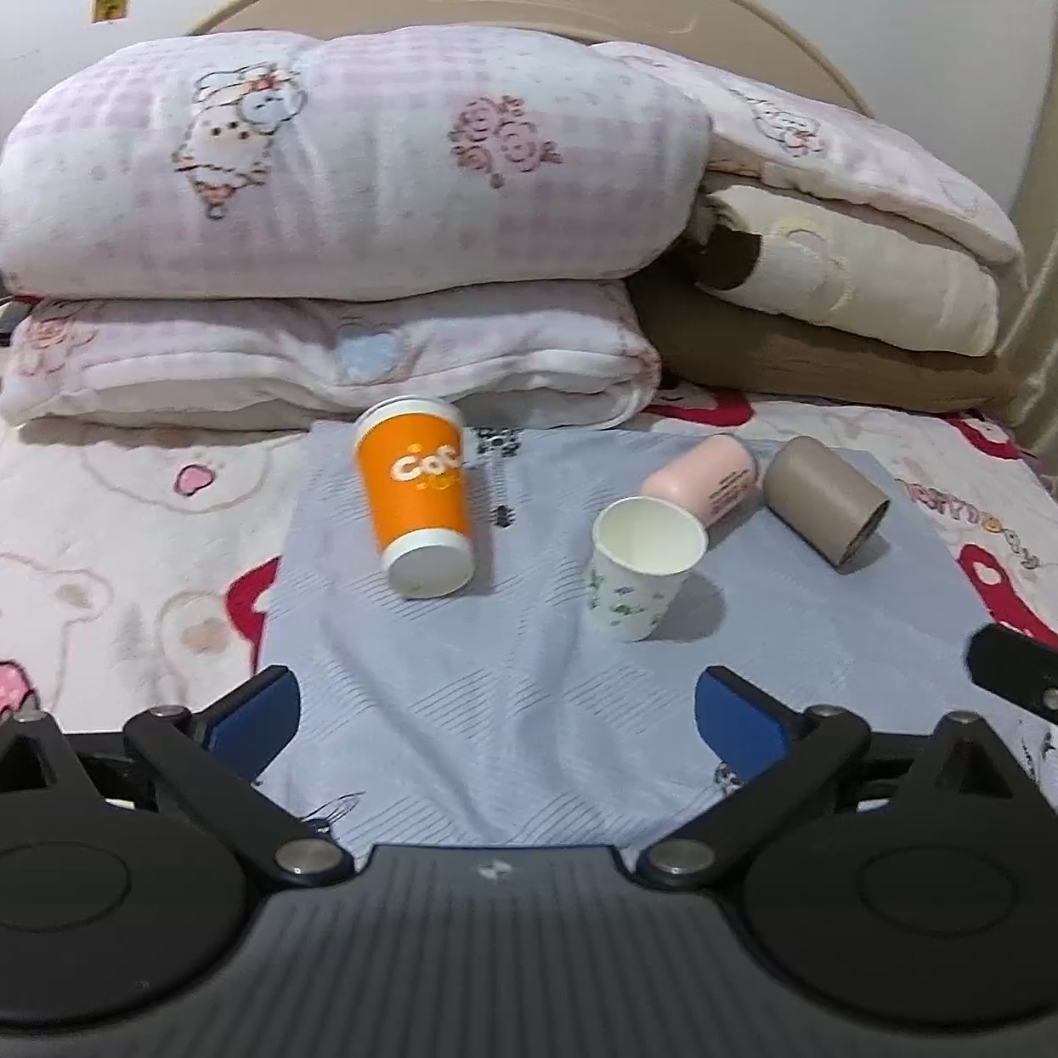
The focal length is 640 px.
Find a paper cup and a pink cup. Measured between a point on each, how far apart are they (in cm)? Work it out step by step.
Paper cup: pixel (650, 542), depth ≈ 41.2 cm
Pink cup: pixel (711, 477), depth ≈ 47.9 cm
Difference across the image ≈ 8.4 cm
Depth difference = 47.9 − 41.2 = 6.7 cm
Distance = √(difference across the image² + depth difference²) = √(8.4² + 6.7²) = 10.7 cm
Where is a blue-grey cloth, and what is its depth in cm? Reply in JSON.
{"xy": [480, 715], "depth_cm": 37.3}
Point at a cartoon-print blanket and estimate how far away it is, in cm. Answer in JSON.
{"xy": [88, 573], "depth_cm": 42.0}
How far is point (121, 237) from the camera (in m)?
0.398
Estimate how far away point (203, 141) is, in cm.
38.5
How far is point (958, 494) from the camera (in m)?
0.648
